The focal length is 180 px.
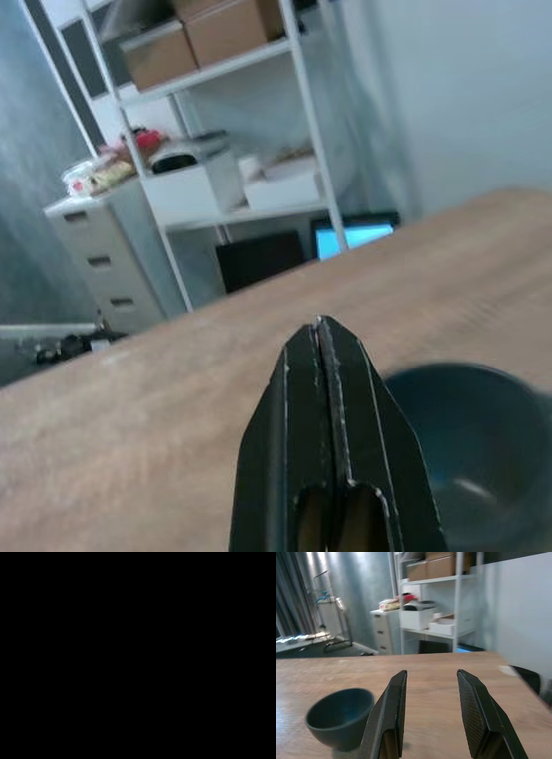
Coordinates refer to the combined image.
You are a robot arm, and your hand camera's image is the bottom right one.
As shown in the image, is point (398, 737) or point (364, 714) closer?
point (398, 737)

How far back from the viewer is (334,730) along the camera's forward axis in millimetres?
223

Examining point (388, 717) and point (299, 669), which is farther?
point (299, 669)

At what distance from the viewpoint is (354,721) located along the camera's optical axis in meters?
0.24

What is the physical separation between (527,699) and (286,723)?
0.44 meters

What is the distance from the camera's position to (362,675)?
48.3cm

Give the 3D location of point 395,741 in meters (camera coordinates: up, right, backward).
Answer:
(-0.033, -0.007, -0.065)

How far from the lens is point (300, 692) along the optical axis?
1.387 feet

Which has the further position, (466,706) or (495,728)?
(466,706)

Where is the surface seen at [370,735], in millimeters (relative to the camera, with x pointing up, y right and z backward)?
(-30, -16, -64)

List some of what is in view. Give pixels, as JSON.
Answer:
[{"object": "cup", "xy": [341, 717]}]

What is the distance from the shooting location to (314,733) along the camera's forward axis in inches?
8.93

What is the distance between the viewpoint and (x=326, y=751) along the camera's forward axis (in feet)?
0.82

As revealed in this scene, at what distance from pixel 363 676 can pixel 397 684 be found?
1.358ft

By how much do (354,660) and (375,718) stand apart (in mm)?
568

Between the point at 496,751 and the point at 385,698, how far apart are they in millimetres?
47

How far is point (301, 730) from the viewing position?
0.967 ft

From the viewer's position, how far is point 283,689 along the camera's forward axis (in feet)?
1.48
